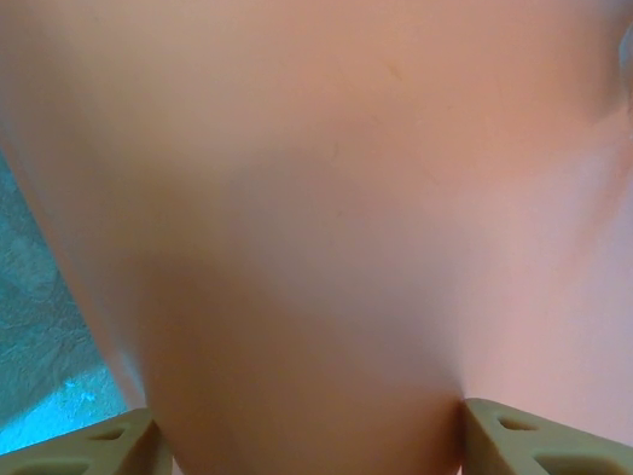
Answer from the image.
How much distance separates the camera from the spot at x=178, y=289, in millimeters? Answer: Maybe 79 millimeters.
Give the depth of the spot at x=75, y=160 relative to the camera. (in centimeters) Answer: It's roughly 7.7 centimeters from the lens.
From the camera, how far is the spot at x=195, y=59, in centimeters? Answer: About 7.8 centimeters from the camera.
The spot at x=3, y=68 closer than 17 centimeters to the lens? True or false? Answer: true
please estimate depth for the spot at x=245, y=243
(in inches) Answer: About 3.1 inches.
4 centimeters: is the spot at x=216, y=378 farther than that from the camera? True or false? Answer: true
